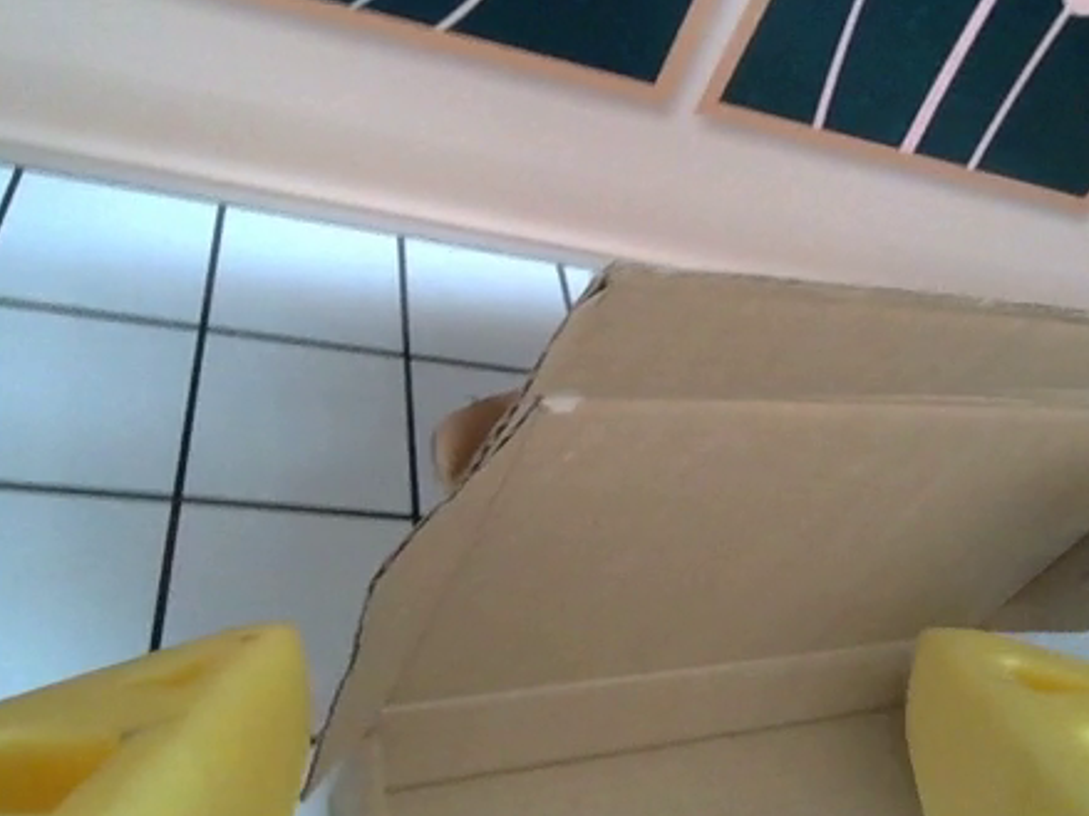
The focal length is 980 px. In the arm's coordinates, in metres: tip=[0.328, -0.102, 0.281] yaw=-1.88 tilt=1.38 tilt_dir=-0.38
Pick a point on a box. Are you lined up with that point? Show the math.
Box: pixel (623, 690)
Going straight down, the gripper lands: below the image
Error right in the image ≈ 0.096 m
Error up in the image ≈ 0.144 m
Image right, in the arm's axes = (cos(yaw), sin(yaw)) = (cos(-1.88), sin(-1.88)) = (-0.304, -0.953)
Image up, in the arm's axes = (-sin(yaw), cos(yaw)) = (0.953, -0.304)
Move = error right × image right + error up × image up = 0.096 × (-0.304, -0.953) + 0.144 × (0.953, -0.304) = (0.108, -0.135) m
Goal = tip + move = (0.328, -0.102) + (0.108, -0.135) = (0.436, -0.237) m
Length of the move = √(0.108² + (-0.135)²) = 0.173 m
Lined up (within 0.02 m)? 0.173 ≥ 0.02, so no
